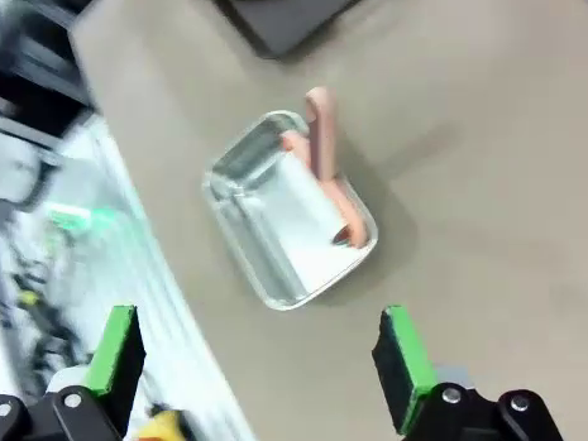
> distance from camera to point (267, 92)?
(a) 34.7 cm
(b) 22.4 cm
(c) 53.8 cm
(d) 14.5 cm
c
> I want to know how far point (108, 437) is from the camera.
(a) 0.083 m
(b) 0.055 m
a
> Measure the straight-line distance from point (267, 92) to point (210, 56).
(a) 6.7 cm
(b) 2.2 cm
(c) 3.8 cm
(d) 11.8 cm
d
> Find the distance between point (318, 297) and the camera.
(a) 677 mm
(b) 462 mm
b
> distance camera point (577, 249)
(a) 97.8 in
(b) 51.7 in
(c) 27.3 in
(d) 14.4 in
d
